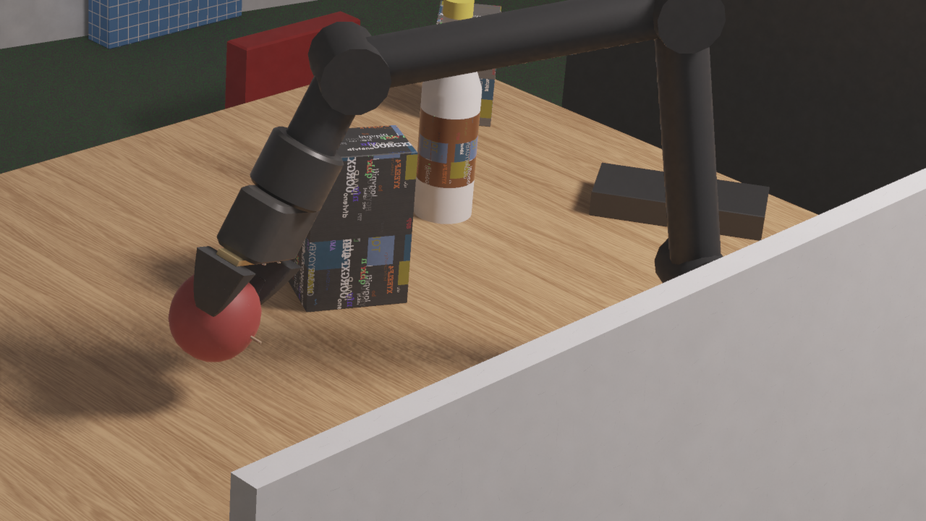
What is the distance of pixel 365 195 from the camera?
193.3 centimetres

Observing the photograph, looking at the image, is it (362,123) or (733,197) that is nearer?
(733,197)

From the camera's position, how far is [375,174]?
1926mm

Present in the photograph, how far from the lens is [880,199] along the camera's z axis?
144.5cm

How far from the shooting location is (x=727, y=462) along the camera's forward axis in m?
1.403

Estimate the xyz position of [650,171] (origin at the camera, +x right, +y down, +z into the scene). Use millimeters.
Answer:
(198, -95, 2253)

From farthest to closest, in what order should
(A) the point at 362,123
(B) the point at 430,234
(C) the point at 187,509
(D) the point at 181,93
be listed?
(D) the point at 181,93, (A) the point at 362,123, (B) the point at 430,234, (C) the point at 187,509

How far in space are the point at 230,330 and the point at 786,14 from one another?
3.492ft

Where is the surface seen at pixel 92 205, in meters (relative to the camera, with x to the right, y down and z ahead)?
(-0.373, -0.056, 2.140)

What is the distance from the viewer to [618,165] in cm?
226.1

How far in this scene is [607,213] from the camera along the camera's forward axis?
86.70 inches

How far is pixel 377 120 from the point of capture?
2395 mm

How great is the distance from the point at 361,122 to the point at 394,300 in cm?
44.0

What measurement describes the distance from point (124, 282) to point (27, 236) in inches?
5.29

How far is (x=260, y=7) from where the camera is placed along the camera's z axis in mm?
5361

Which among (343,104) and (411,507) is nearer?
(411,507)

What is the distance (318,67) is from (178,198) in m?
0.498
